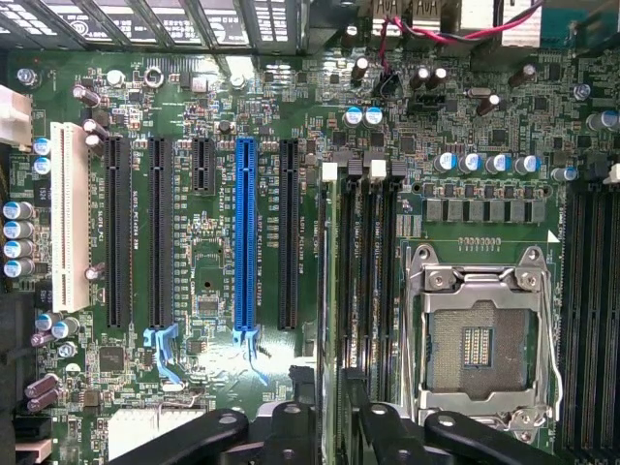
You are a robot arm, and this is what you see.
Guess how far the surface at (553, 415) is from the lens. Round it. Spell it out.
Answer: Nineteen centimetres
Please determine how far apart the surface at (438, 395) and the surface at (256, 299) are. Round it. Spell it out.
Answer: Ten centimetres
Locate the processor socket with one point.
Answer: (480, 338)
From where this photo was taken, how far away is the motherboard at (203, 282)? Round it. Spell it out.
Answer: Nineteen centimetres
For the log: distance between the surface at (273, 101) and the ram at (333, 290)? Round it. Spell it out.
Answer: Ten centimetres
